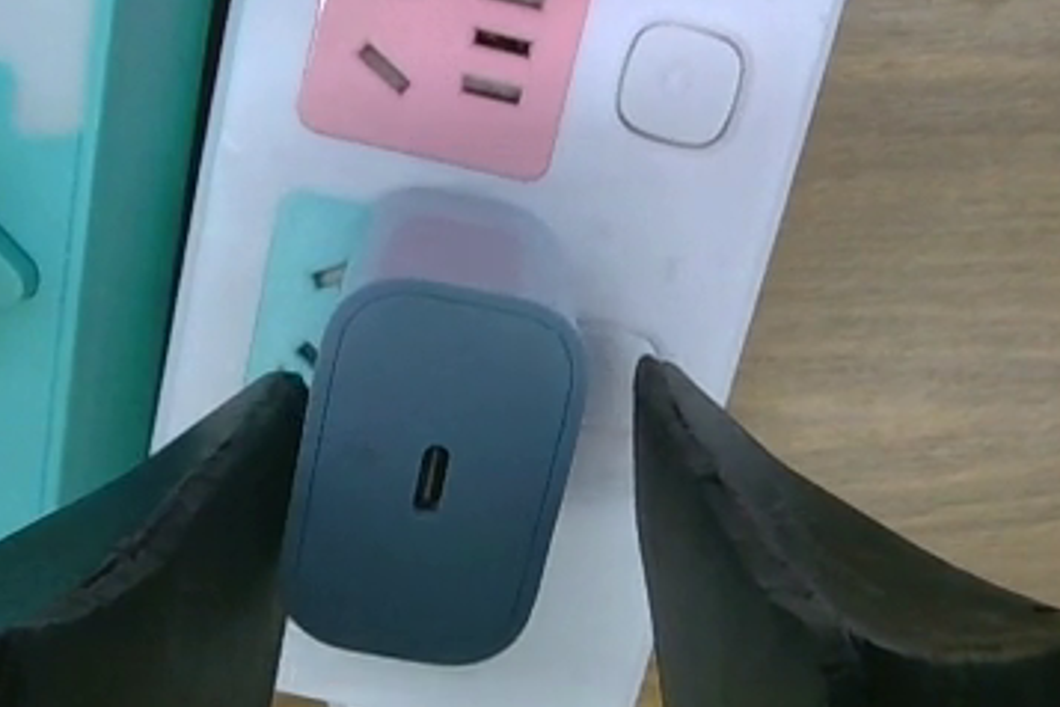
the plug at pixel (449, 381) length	5 cm
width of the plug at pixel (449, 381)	3 cm
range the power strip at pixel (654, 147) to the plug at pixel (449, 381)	5 cm
